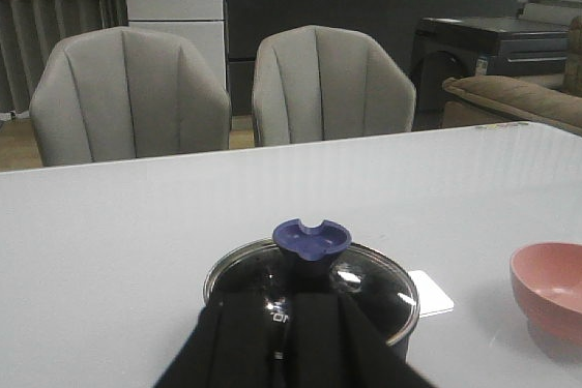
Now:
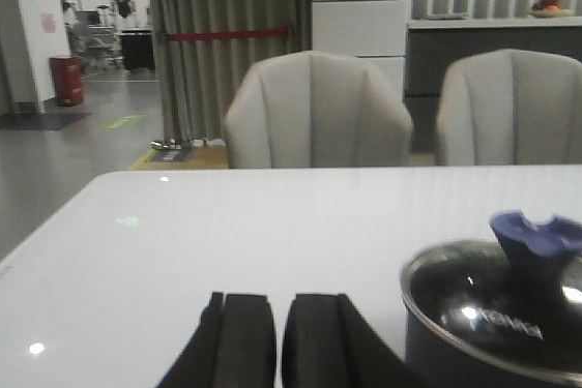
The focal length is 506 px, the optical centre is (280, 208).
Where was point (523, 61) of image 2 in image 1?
[325, 37]
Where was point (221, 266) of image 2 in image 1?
[36, 284]
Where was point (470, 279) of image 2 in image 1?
[263, 280]
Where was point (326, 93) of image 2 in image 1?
[142, 71]
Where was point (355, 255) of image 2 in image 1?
[176, 252]
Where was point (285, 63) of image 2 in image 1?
[93, 40]
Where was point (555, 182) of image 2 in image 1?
[350, 156]
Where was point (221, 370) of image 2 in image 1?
on the gripper
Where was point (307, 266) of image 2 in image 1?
[128, 271]
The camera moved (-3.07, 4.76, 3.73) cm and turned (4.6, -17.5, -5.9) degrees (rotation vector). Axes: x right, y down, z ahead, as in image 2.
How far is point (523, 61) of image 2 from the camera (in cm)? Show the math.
Match in image 1: (325, 37)
Lens distortion: small
With the camera's turn undone = (325, 37) rotated by (-4.6, 17.5, 5.9) degrees = (504, 83)
Shift in y = 83 - 61 = 22 px
Pixels from centre = 83 - 208 = -125 px
Depth = (focal length * move down - pixels from centre * move ahead) / shift = (506 * 4.76 - (-125) * 3.73) / 22 = (2408.56 - (-466.25)) / 22 = 2874.81 / 22 = 130.7 cm
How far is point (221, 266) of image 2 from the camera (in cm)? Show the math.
Match in image 1: (36, 284)
Lens distortion: small
With the camera's turn undone = (36, 284) rotated by (-4.6, 17.5, 5.9) degrees = (197, 301)
Shift in y = 301 - 266 = 35 px
Pixels from centre = 301 - 208 = 93 px
Depth = (focal length * move down - pixels from centre * move ahead) / shift = (506 * 4.76 - 93 * 3.73) / 35 = (2408.56 - 346.89) / 35 = 2061.67 / 35 = 58.9 cm
